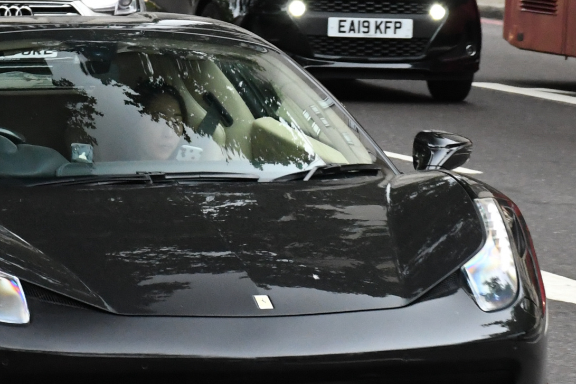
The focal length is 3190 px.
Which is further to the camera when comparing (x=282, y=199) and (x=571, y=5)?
(x=571, y=5)

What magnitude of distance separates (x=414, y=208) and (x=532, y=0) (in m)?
17.3

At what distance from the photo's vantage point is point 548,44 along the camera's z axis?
25565mm

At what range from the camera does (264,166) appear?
9120 millimetres

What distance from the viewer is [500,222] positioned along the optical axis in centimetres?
859

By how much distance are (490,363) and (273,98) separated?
168 cm

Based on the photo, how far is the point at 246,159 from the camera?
9.15m

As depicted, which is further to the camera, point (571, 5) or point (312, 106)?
point (571, 5)

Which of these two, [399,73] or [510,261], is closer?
[510,261]

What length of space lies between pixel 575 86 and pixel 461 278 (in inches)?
682

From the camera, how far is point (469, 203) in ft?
28.6

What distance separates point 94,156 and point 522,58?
20.0 m

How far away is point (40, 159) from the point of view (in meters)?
8.90

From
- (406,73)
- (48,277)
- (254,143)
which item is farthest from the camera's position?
(406,73)

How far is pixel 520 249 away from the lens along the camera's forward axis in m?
8.55

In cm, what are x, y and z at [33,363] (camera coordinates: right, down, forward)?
(-61, 41, 760)

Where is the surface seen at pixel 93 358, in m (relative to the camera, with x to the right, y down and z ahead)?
(-0.46, 0.40, 7.61)

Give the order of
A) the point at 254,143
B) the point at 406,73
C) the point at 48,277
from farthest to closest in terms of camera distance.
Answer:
the point at 406,73, the point at 254,143, the point at 48,277

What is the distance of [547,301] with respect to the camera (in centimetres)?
1218

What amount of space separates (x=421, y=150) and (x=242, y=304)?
1895 mm

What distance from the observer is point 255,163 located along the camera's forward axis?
9135mm

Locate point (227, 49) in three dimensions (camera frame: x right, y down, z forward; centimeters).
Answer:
(-18, -43, 968)

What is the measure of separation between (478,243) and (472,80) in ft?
48.0
